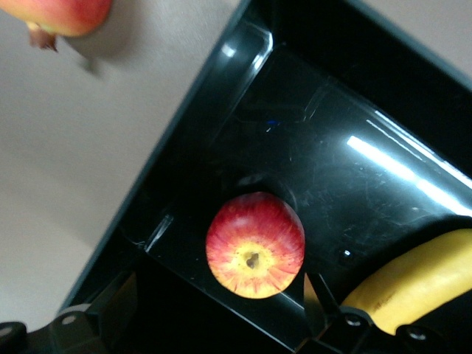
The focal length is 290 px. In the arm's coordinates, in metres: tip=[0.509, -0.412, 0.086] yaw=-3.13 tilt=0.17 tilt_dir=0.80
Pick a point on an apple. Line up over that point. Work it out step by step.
Apple: at (254, 245)
Going straight down, the gripper lands at: (226, 267)
Error right in the picture ≈ 0.018 m
Error up in the picture ≈ 0.018 m
Picture right, in the arm's axes = (cos(yaw), sin(yaw)) = (cos(-3.13), sin(-3.13)) = (-1.000, -0.012)
Picture up, in the arm's axes = (-sin(yaw), cos(yaw)) = (0.012, -1.000)
Move = error right · picture right + error up · picture up = 0.018 · (-1.000, -0.012) + 0.018 · (0.012, -1.000) = (-0.018, -0.018) m
New position = tip + move = (0.509, -0.412) + (-0.018, -0.018) = (0.491, -0.430) m
Distance to move = √((-0.018)² + (-0.018)²) = 0.025 m
Lined up to begin with (within 0.02 m)? 0.025 ≥ 0.02, so no
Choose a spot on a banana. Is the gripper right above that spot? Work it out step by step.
Banana: at (430, 274)
Going straight down, the gripper lands at: (226, 267)
Error right in the picture ≈ 0.142 m
Error up in the picture ≈ -0.016 m
Picture right, in the arm's axes = (cos(yaw), sin(yaw)) = (cos(-3.13), sin(-3.13)) = (-1.000, -0.012)
Picture up, in the arm's axes = (-sin(yaw), cos(yaw)) = (0.012, -1.000)
Move = error right · picture right + error up · picture up = 0.142 · (-1.000, -0.012) + (-0.016) · (0.012, -1.000) = (-0.142, 0.014) m
New position = tip + move = (0.509, -0.412) + (-0.142, 0.014) = (0.367, -0.398) m
Distance to move = √((-0.142)² + 0.014²) = 0.143 m
Lined up (within 0.02 m)? 0.143 ≥ 0.02, so no
